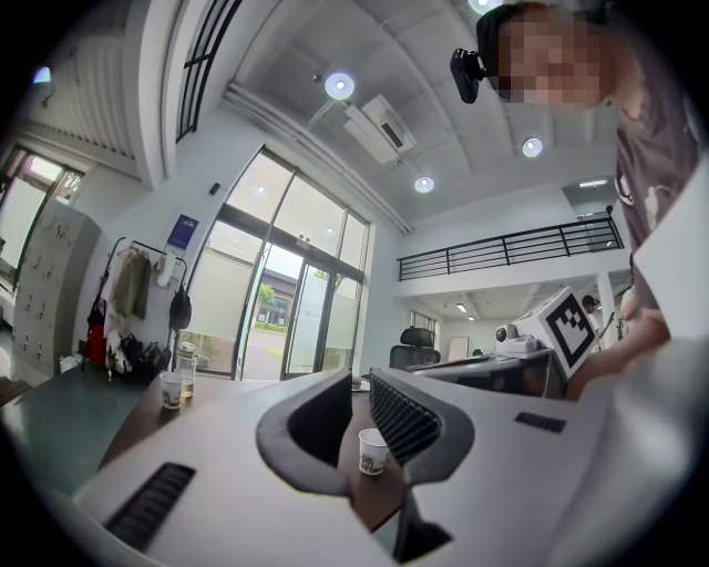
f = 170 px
In terms of distance to the camera, between pixel [406, 430] and pixel [340, 301] the larger belongs to pixel [340, 301].
Between pixel [295, 330] and pixel [491, 216], the object deeper in the scene is pixel [491, 216].
The photo places pixel [374, 245] at a depth of 4.42 meters.
From where the picture was taken, pixel [463, 353] is about 5.46 meters away.
The depth of pixel [320, 148] is 2.94 meters.
The 3D distance between pixel [374, 245] and pixel [406, 430] comes to 4.52 meters.
